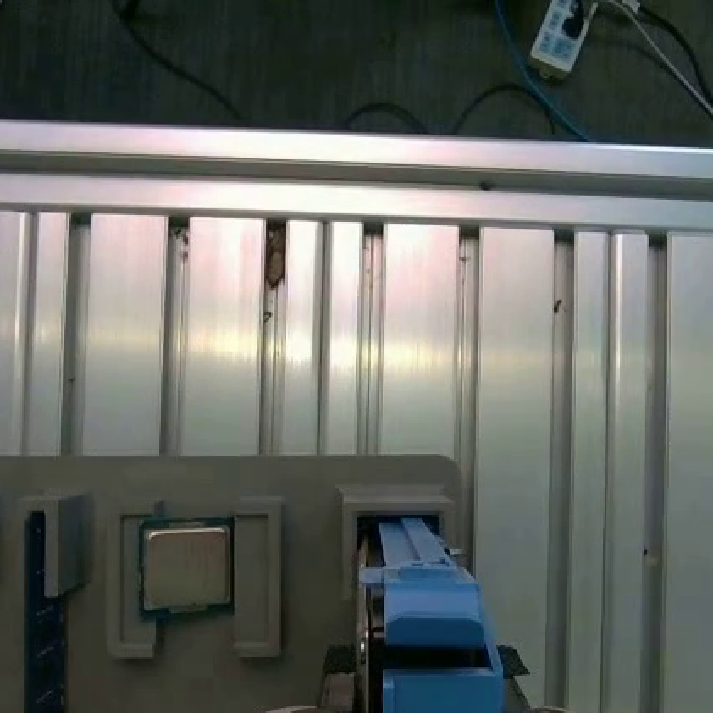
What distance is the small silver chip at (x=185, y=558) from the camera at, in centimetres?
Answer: 25.4 cm
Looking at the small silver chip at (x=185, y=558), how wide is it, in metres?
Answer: 0.032 m
